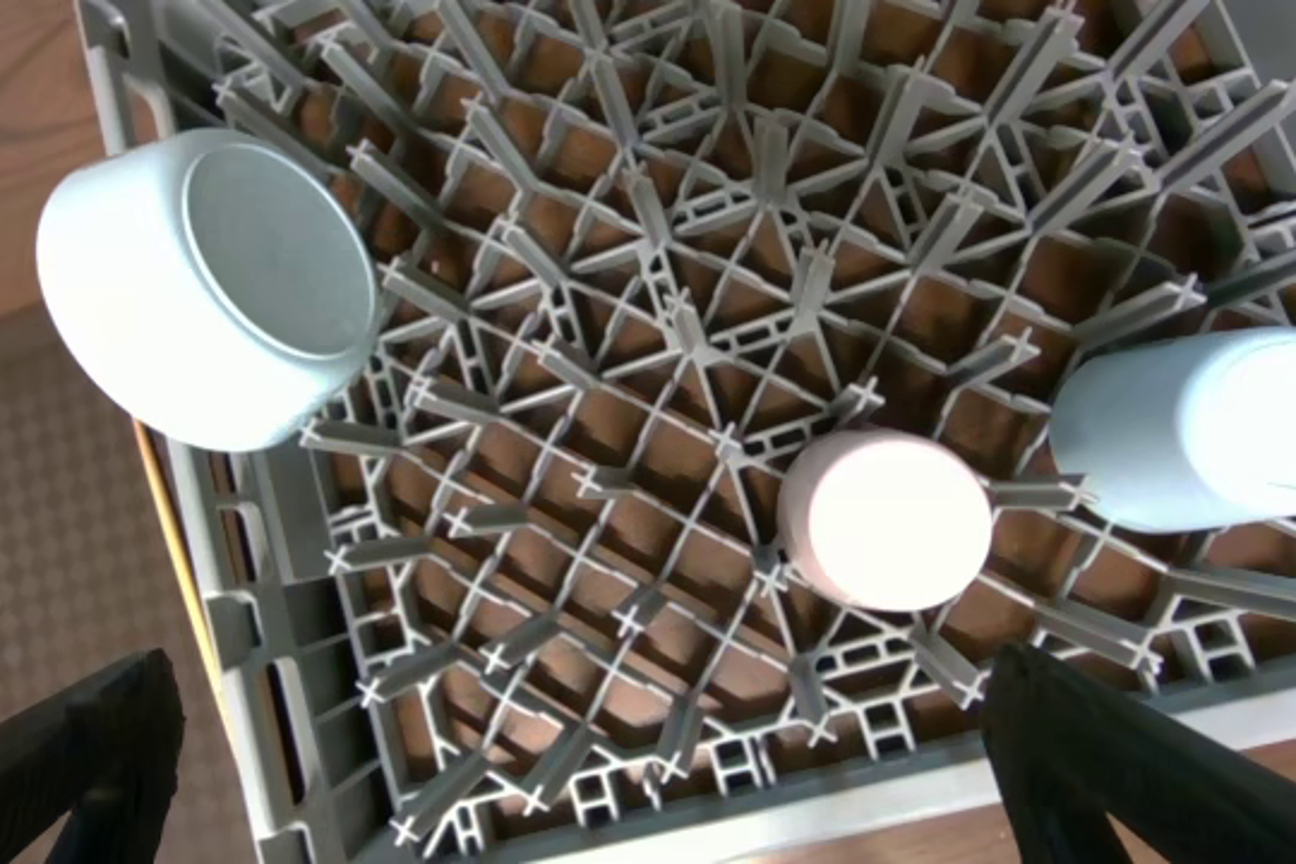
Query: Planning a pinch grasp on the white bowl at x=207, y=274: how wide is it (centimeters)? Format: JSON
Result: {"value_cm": 10.8}
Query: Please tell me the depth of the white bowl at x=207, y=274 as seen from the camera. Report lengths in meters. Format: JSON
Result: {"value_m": 0.242}
